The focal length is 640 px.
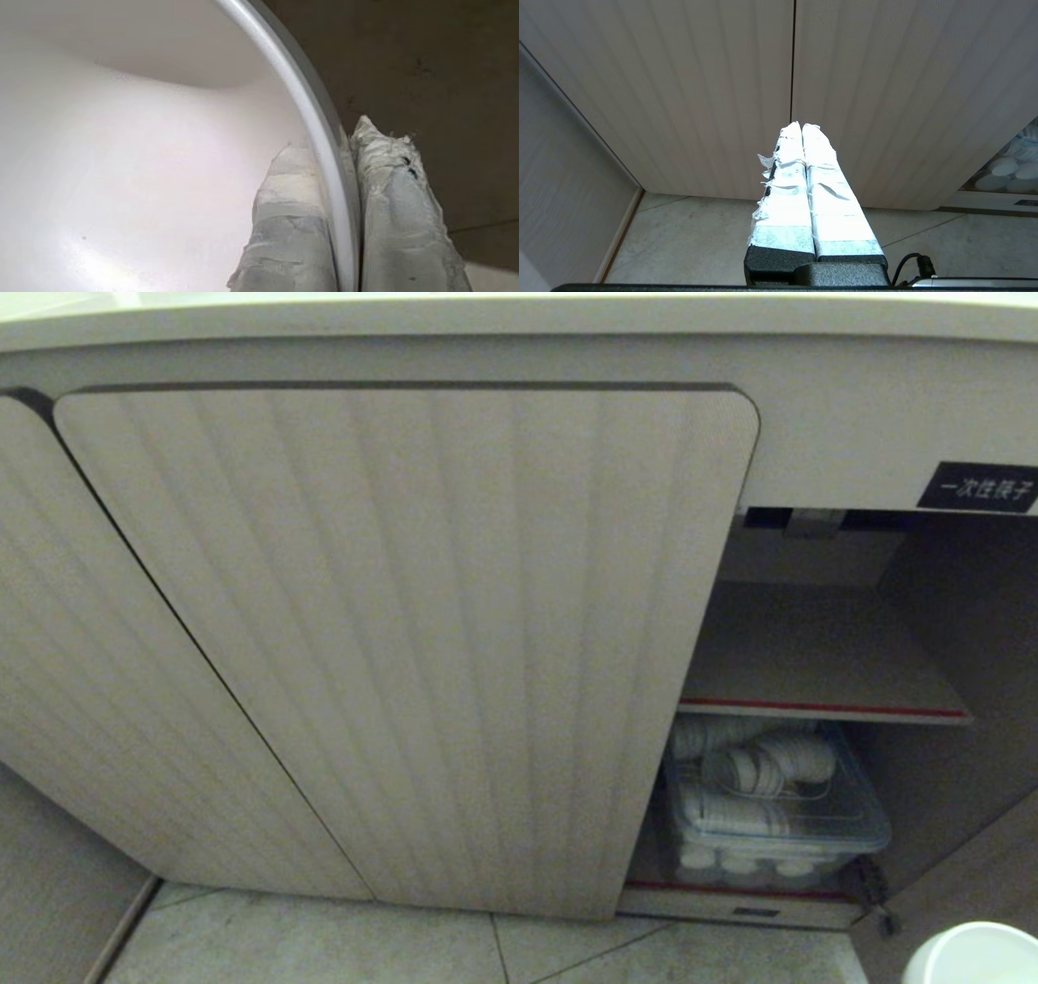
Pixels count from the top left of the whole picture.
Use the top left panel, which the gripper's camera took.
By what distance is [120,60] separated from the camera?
6.07 inches

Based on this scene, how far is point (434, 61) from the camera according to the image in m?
0.684

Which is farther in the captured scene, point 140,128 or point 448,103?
point 448,103

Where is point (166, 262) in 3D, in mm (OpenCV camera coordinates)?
(-24, 30, 164)

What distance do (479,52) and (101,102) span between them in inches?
22.86

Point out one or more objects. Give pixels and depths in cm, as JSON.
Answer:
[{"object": "dish", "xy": [27, 205], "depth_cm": 16.2}]

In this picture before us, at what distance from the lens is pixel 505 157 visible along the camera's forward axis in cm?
66.6

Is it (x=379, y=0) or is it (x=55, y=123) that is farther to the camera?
(x=379, y=0)

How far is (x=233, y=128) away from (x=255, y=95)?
0.011 m

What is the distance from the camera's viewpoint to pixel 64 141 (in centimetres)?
16.3

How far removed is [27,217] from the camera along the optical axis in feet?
0.532

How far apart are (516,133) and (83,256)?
588 mm

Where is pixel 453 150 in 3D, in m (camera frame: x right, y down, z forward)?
(0.210, 0.005, 0.684)

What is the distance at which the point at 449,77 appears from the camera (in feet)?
2.231

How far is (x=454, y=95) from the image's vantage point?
0.679 metres

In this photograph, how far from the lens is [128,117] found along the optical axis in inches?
6.34

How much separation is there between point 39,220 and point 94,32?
5.0cm
